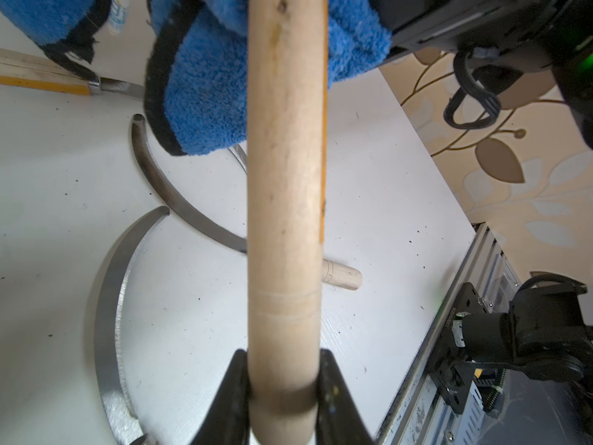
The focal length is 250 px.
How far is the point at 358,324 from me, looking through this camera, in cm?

29.6

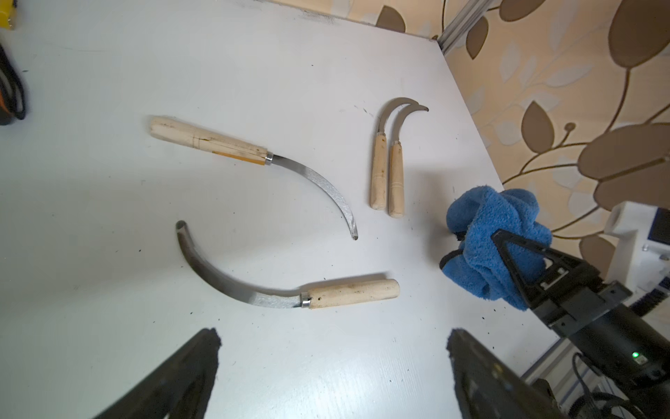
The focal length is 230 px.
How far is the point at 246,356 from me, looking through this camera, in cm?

24.5

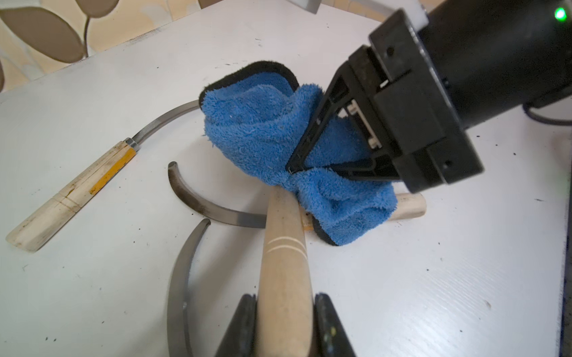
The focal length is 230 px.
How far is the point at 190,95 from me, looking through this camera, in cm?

34.8

